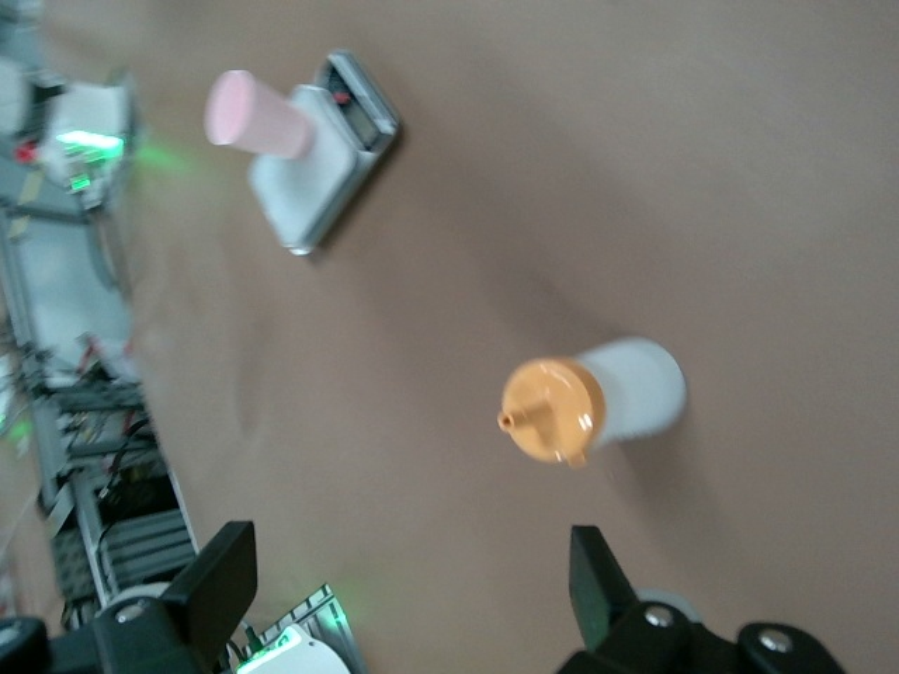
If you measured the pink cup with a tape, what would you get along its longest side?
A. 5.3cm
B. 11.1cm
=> B
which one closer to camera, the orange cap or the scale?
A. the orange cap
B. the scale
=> A
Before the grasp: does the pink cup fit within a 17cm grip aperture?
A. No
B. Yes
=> B
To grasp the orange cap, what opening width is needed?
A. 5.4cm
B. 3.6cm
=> A
